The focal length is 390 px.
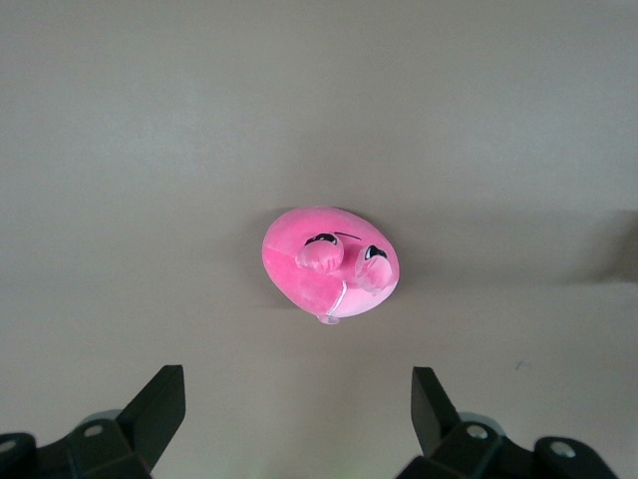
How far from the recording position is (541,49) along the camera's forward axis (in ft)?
1.859

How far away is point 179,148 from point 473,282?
1.648ft

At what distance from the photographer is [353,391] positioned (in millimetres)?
650

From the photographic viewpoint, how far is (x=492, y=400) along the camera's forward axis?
0.663m

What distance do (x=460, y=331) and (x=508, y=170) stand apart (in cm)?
27.0

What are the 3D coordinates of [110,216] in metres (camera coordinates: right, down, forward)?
(-0.322, -0.042, 0.584)

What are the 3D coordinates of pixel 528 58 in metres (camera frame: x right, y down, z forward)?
(0.307, -0.275, 0.568)

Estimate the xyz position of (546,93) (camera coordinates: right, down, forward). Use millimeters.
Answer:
(339, -227, 578)

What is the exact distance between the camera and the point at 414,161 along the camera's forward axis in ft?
1.928

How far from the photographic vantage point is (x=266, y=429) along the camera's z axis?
65.6cm

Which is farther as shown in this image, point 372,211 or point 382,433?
point 382,433

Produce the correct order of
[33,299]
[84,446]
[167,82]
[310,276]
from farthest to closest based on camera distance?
1. [33,299]
2. [167,82]
3. [310,276]
4. [84,446]

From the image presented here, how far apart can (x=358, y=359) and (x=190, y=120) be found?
457 mm

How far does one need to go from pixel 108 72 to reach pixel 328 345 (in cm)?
52.7

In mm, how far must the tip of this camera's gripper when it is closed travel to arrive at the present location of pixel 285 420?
548

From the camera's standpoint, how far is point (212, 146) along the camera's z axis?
1.878 ft

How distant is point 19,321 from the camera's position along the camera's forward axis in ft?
1.989

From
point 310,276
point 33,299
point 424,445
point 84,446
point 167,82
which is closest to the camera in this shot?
point 84,446

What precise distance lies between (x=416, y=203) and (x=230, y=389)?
1.407ft

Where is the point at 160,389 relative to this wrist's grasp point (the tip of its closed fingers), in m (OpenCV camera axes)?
(-0.047, -0.010, -0.028)

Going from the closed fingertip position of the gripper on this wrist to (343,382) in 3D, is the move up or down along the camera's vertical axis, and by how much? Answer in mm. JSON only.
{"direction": "down", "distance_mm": 170}

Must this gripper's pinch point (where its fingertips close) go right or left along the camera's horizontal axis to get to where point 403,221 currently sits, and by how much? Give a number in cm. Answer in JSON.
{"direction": "right", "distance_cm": 13.7}

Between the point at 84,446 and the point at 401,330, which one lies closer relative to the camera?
the point at 84,446

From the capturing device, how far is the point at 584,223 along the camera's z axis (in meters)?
0.614

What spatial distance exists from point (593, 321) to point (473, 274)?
22.9 cm

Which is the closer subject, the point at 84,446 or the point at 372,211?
the point at 84,446

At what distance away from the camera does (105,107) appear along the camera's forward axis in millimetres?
557
